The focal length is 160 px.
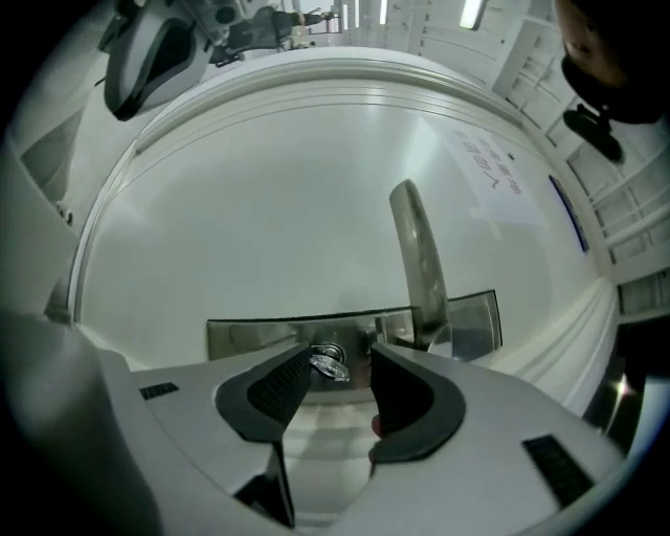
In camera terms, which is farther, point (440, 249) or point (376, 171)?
point (376, 171)

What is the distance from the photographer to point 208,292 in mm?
159

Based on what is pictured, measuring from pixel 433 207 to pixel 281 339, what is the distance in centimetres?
23.6

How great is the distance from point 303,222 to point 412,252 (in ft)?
0.423

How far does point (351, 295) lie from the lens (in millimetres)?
155

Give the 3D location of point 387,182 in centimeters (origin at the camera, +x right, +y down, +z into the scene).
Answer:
(6.8, -11.4, 19.3)

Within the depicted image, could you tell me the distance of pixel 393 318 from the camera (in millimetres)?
135

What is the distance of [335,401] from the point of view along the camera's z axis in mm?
121

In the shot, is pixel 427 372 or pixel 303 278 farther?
pixel 303 278

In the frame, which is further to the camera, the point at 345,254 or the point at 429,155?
the point at 429,155

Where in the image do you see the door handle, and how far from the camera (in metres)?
(417, 257), 0.094 metres

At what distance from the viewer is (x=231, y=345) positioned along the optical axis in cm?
13.5

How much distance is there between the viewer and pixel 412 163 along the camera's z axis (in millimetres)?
203

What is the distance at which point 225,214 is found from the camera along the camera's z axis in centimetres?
18.7

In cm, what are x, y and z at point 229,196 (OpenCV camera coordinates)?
(-15.8, -10.4, 19.5)

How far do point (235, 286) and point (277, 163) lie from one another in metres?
0.188

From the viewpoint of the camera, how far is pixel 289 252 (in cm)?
17.0

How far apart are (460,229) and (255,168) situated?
30.9cm

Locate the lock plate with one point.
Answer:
[252,336]
